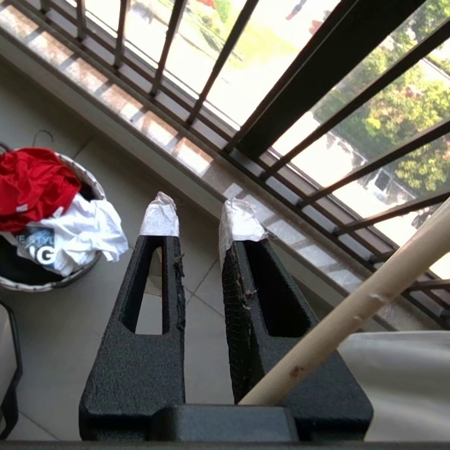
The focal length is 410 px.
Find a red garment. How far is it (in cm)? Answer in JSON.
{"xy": [11, 192], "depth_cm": 91.0}
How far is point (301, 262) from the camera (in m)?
1.175
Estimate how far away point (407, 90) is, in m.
0.667
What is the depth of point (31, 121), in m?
1.400
